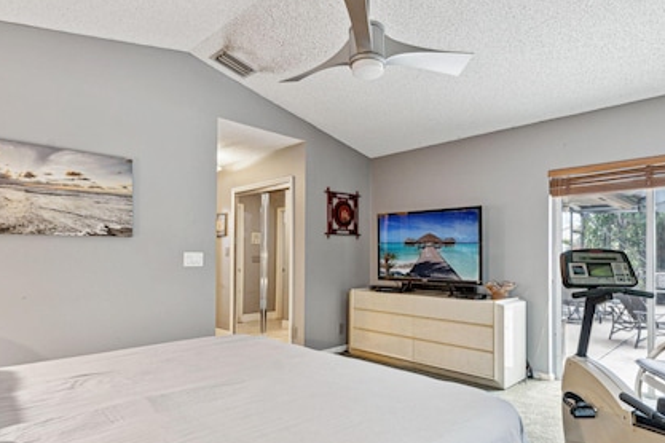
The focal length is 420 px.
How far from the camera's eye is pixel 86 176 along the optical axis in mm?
3192

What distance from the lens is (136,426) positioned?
1.35m

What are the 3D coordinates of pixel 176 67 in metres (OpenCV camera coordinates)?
(-1.26, -1.24, 3.66)

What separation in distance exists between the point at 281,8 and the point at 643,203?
3.21m

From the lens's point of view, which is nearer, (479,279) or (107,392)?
(107,392)

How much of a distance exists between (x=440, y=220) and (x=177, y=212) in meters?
2.56

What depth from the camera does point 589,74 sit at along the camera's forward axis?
3047 millimetres

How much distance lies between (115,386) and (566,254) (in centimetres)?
216

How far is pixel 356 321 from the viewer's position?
15.6 feet

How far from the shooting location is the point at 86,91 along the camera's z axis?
3248mm

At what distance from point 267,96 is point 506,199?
8.42 feet

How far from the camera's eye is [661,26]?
247 cm

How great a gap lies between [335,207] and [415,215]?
3.09 ft

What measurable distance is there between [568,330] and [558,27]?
2.67 metres

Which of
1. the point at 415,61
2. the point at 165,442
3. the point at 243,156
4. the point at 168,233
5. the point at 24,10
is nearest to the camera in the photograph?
the point at 165,442

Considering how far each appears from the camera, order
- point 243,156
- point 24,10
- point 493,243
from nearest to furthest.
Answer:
1. point 24,10
2. point 493,243
3. point 243,156

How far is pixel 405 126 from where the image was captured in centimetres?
438

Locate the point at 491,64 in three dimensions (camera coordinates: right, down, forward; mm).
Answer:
(1199, -1161, 3148)

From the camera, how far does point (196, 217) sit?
3709 millimetres

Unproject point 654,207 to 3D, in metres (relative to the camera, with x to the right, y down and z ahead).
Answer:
(2.65, -0.11, 3.29)

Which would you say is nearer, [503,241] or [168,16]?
[168,16]

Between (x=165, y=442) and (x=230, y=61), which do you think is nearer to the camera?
(x=165, y=442)

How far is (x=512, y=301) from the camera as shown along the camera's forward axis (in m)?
3.74
